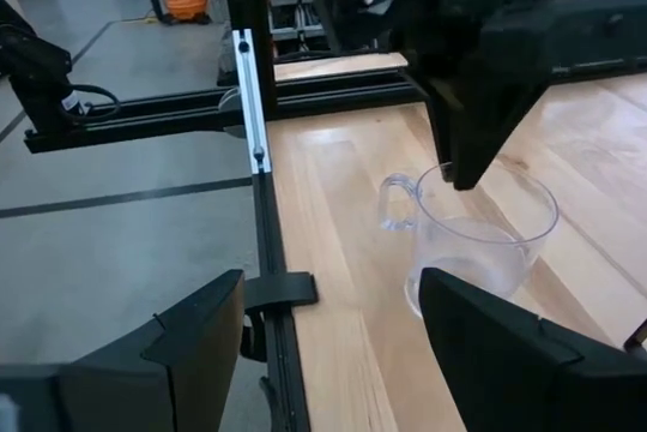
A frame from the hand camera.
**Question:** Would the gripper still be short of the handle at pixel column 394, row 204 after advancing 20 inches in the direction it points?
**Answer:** No

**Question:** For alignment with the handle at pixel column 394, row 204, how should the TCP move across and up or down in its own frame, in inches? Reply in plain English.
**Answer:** The sideways and vertical offset from the gripper's axis to the handle at pixel column 394, row 204 is 3.1 inches to the right and 2.1 inches down.

